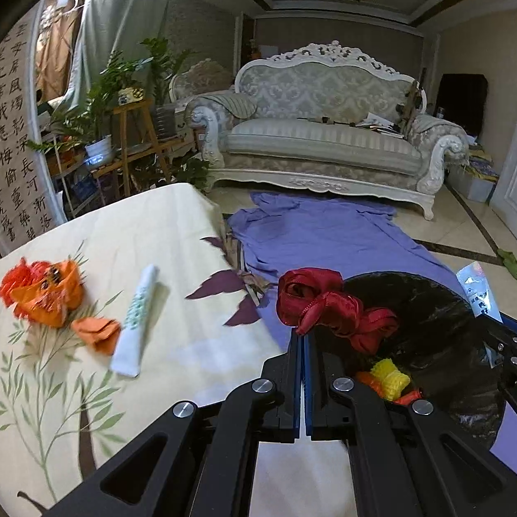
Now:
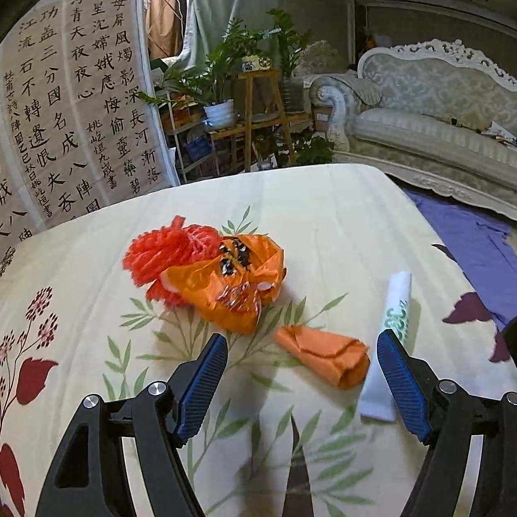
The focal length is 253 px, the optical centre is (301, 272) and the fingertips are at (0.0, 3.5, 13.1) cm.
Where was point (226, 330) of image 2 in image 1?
[56, 330]
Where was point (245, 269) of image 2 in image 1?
[55, 284]
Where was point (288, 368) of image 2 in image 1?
[82, 346]
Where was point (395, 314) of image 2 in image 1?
[136, 297]
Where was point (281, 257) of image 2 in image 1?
[74, 273]
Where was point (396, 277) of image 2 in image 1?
[145, 272]
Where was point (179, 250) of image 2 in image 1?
[25, 279]
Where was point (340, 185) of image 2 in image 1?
[150, 208]
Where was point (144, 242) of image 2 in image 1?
[7, 278]
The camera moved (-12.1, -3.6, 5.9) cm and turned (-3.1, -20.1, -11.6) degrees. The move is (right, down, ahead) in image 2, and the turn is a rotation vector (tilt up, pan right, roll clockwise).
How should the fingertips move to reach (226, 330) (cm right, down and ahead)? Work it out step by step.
Match in image 1: (56, 330)
Lens distortion: large, but it has little effect on this depth
With the camera's turn undone = (56, 330) rotated by (3.1, 20.1, 11.6) degrees = (185, 273)
Disparity in y = 273 - 330 = -57 px
Pixels from centre = 273 - 272 = 1 px
Depth = (focal length * move down - pixels from centre * move ahead) / disparity = (253 * (-3.6) - 1 * 5.9) / (-57) = (-910.8 - 5.9) / (-57) = -916.7 / (-57) = 16.1 cm
Right of the camera ≈ -5.0 cm
Down from the camera ≈ 3.9 cm
Offset = (right, down, depth) - fingertips = (-5.0, 3.9, 16.1) - (0.0, 3.5, 13.1) = (-5.0, 0.4, 3.0) cm
Would closing now pinch that exact spot? no
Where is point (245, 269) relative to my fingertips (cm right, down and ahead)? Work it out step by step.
Match in image 1: (55, 284)
Lens distortion: too large to triangulate
Depth by eye ≈ 14.7 cm
Right of the camera = (x - centre x) * depth / focal length = (245 - 301) * 14.7 / 253 = -3.3 cm
Down from the camera = (y - centre y) * depth / focal length = (269 - 272) * 14.7 / 253 = -0.2 cm
Offset = (right, down, depth) - fingertips = (-3.3, -0.2, 14.7) - (0.0, 3.5, 13.1) = (-3.3, -3.7, 1.6) cm
Would closing now pinch that exact spot? no
